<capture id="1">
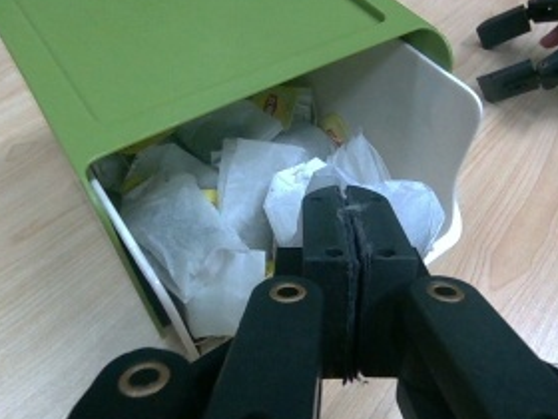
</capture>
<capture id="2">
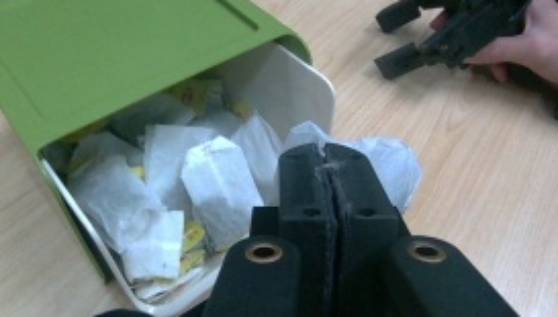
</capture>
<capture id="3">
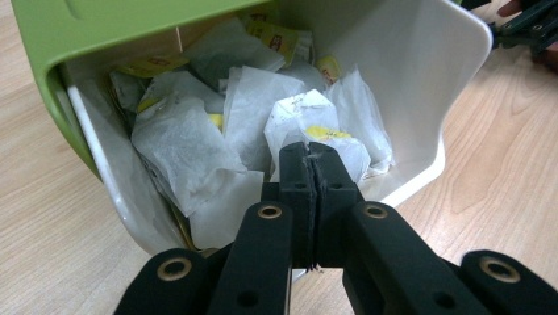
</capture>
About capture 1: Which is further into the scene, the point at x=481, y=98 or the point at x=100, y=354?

The point at x=481, y=98

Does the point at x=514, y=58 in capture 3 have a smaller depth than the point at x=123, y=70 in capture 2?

Nope

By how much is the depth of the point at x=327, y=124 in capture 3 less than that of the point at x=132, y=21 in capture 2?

9.3 cm

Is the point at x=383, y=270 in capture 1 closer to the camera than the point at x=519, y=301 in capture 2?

Yep

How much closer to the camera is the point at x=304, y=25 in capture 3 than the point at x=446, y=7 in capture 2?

23.8 cm

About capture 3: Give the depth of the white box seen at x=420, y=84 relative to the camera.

Roughly 13.6 cm

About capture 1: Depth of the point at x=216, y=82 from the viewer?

Roughly 14.3 cm

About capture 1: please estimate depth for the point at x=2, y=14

Roughly 15.6 cm

